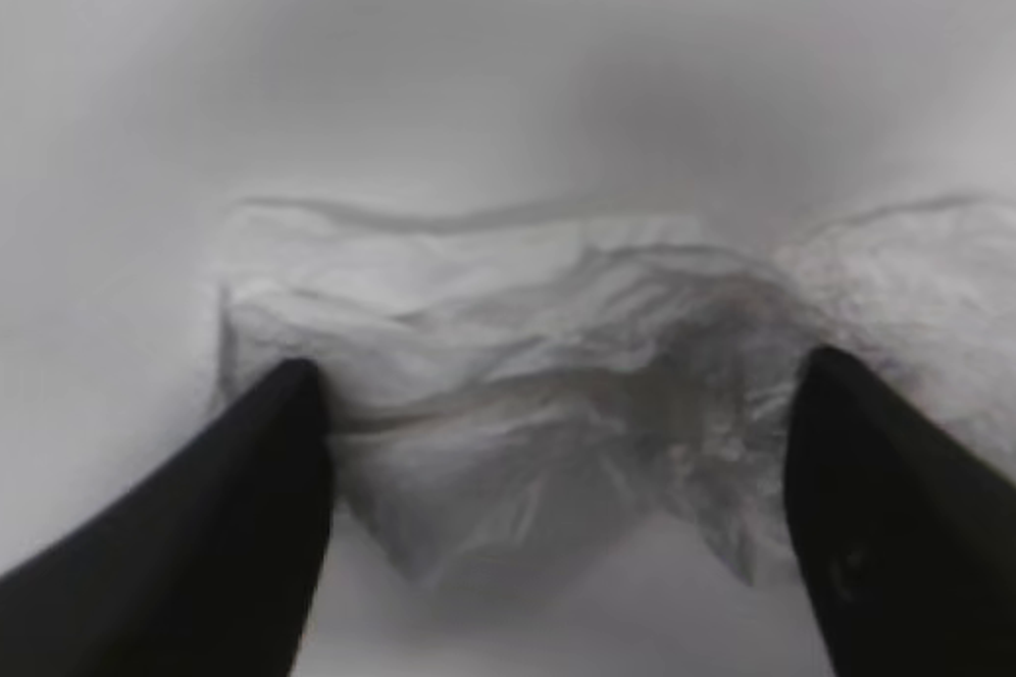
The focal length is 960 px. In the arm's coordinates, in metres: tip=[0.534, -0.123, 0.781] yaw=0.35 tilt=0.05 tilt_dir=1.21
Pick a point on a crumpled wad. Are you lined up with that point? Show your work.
Crumpled wad: at (687, 371)
Where the gripper would land: (563, 439)
Offset right in the image ≈ 0.015 m
Offset up in the image ≈ 0.009 m
Image right, in the arm's axes = (cos(yaw), sin(yaw)) = (cos(0.35), sin(0.35)) = (0.939, 0.343)
Image up, in the arm's axes = (-sin(yaw), cos(yaw)) = (-0.343, 0.939)
Move = offset right · image right + offset up · image up = 0.015 · (0.939, 0.343) + 0.009 · (-0.343, 0.939) = (0.011, 0.014) m
New position = tip + move = (0.534, -0.123) + (0.011, 0.014) = (0.545, -0.109) m
Distance to move = √(0.011² + 0.014²) = 0.018 m
Lined up (within 0.02 m)? 0.018 < 0.02, so yes
